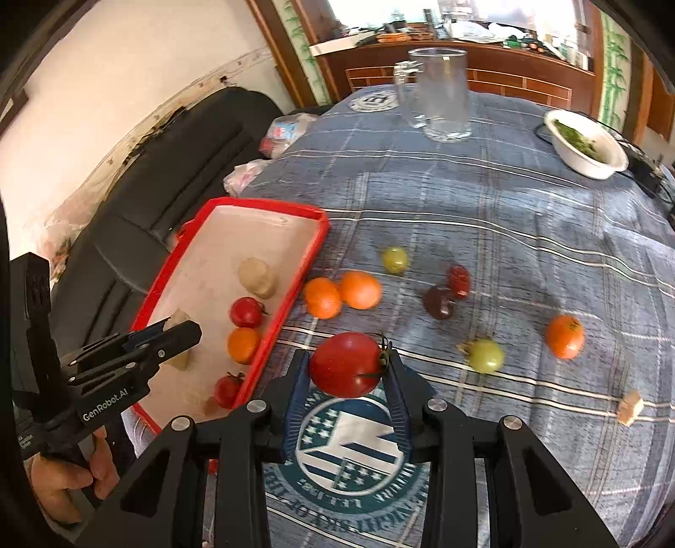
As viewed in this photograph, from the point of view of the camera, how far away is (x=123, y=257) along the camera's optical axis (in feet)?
2.172

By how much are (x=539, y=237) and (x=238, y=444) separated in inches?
11.77

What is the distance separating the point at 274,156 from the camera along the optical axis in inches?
35.85

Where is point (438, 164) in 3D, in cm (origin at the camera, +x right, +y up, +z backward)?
(12.9, 17.1, -30.8)

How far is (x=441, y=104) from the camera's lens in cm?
28.5

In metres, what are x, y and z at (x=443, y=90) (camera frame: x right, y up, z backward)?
(0.139, 0.279, -0.264)

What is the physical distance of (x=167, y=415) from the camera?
22.0 cm

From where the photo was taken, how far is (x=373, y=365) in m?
0.104

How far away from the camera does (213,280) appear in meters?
0.294

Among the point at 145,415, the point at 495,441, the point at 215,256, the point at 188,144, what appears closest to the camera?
the point at 495,441

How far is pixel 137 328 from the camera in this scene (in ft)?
0.863

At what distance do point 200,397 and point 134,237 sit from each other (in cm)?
81.1

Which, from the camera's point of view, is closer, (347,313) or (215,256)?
(347,313)

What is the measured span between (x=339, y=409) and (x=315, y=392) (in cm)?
2.5

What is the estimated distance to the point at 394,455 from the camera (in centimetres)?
16.4

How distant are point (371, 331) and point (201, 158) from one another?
40.51 inches

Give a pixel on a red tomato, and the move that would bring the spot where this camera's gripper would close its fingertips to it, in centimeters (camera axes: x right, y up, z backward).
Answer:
(345, 363), offset (-0.1, 0.6, 2.5)

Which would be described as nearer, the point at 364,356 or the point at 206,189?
the point at 364,356
